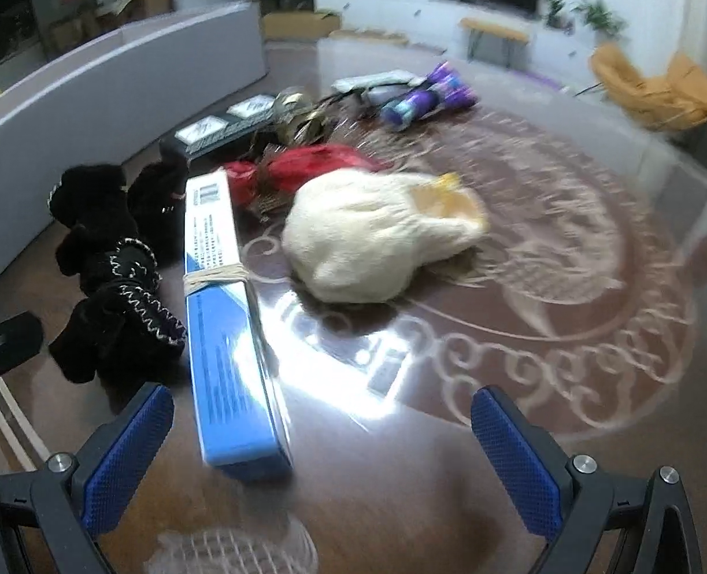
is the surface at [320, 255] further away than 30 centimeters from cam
No
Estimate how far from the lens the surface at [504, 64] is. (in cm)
214.0 centimeters
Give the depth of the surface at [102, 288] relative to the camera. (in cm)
13.3 centimeters
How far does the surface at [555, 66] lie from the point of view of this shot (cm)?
197.2 centimeters
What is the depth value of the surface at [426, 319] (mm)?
181 millimeters
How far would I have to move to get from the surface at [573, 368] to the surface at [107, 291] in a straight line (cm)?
23.5 centimeters
